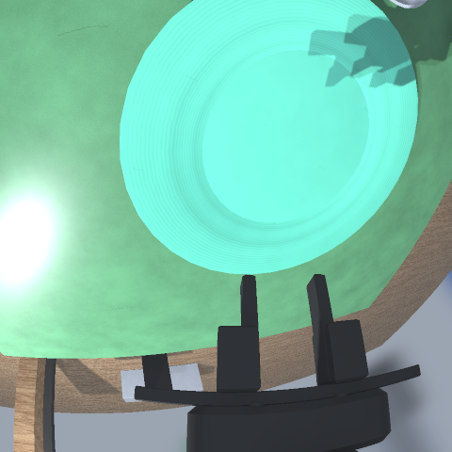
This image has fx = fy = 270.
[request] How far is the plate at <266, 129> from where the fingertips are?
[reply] approximately 11.2 centimetres
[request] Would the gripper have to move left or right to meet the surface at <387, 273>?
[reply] right
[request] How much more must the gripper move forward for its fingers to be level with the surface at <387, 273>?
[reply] approximately 13.1 centimetres
